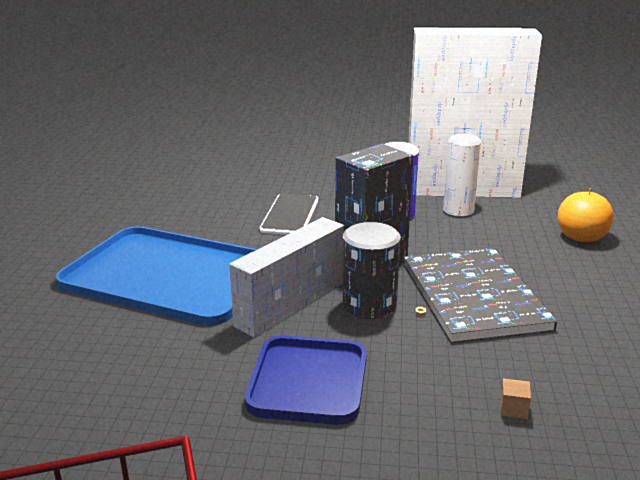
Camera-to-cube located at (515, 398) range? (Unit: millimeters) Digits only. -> 772
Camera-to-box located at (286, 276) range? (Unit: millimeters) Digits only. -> 932
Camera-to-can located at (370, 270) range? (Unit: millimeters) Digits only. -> 919
